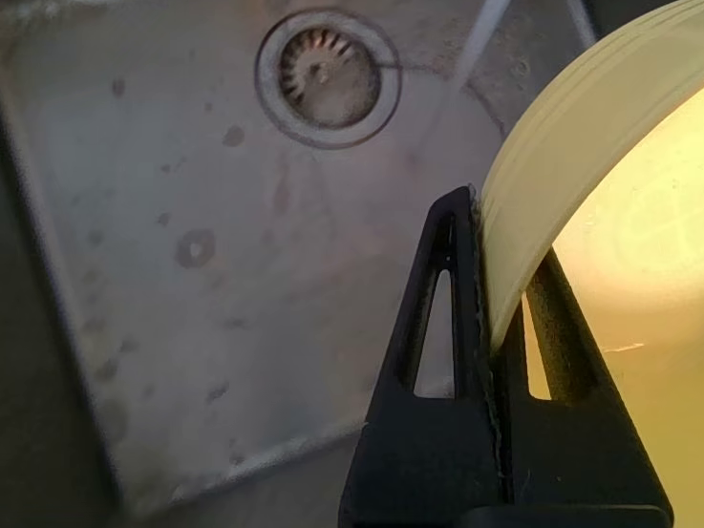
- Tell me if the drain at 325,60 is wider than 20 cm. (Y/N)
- N
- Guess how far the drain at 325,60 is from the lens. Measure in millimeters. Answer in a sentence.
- Measured from the camera, the drain at 325,60 is 527 mm away.
